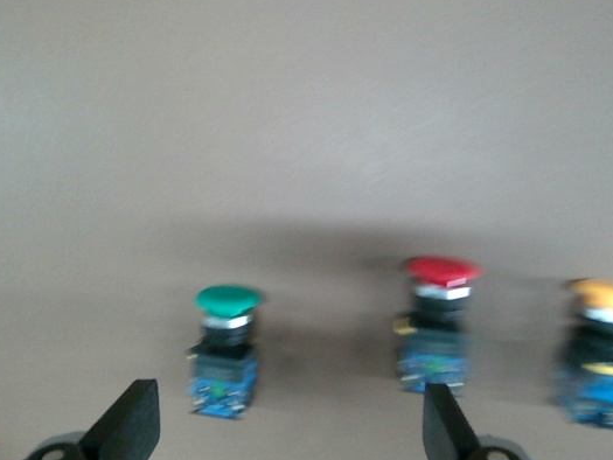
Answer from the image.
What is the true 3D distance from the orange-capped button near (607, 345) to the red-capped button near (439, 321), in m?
0.095 metres

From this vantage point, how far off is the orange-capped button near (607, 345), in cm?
24.9 centimetres

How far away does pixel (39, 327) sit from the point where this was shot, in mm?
330 millimetres

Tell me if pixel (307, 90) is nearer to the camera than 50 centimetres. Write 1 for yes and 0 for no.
1

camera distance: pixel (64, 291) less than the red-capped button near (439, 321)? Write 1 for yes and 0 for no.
0

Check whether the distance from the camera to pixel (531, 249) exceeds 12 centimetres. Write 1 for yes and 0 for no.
1

